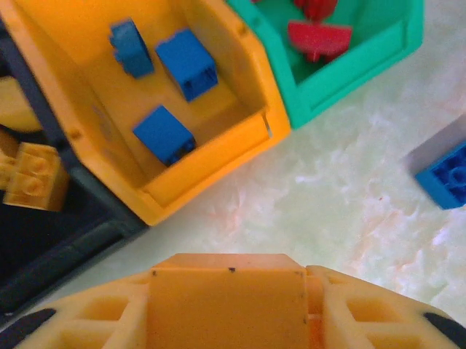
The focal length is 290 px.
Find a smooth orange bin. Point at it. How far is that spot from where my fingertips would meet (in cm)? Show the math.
Where the fingertips would meet: pixel (236, 263), depth ≈ 9.5 cm
Smooth orange bin: pixel (117, 161), depth ≈ 17.9 cm
Forward = object depth − fingertip depth = 17.9 − 9.5 = 8.4 cm
Right of the fingertips ≈ -7.4 cm
Down from the fingertips ≈ -3.8 cm
Total distance = √(forward² + right² + down²) = √(8.4² + (-7.4)² + (-3.8)²) = 11.8 cm
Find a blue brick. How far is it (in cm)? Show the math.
Location: (190, 65)
Opposite edges: (172, 37), (206, 90)
Apparent size = √((206 − 172)² + (90 − 37)²) = 63 px
Physical size ≈ 4.8 cm
Distance = focal length × physical size / apparent size = 290 × 4.8 / 63 = 22.1 cm
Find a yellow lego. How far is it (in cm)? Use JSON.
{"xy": [38, 185], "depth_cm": 21.2}
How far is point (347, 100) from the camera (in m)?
0.239
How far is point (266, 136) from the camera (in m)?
0.199
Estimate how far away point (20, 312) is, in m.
0.188
